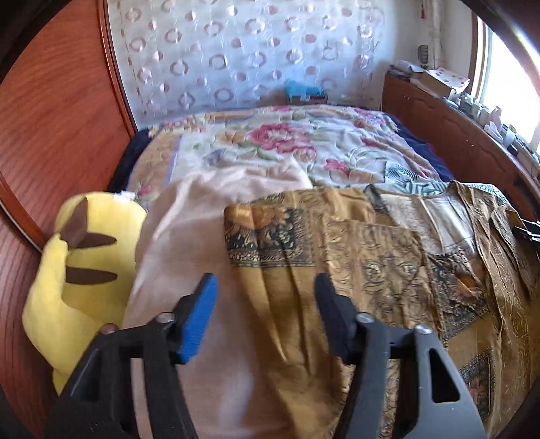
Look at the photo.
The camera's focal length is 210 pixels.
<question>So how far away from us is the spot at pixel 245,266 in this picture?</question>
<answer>About 12.4 cm.</answer>
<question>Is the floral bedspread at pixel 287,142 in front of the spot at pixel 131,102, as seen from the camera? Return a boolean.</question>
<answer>True</answer>
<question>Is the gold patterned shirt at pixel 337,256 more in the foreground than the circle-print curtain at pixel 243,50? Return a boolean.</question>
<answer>True</answer>
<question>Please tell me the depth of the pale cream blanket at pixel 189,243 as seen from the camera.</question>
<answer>About 14.8 cm.</answer>
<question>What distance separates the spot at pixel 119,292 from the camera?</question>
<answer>About 25.0 cm.</answer>
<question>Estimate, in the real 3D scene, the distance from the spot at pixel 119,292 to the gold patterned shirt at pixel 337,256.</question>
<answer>About 30.2 cm.</answer>
